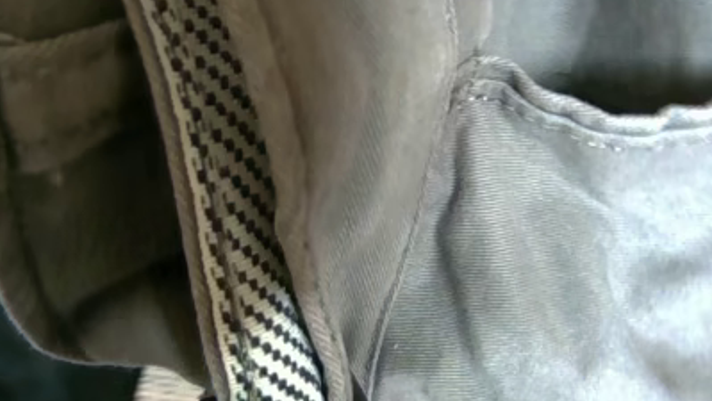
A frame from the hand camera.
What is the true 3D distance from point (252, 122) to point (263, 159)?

0.5 cm

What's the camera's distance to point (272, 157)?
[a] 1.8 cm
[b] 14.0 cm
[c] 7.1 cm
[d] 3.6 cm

[c]

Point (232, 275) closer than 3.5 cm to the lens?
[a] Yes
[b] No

[b]

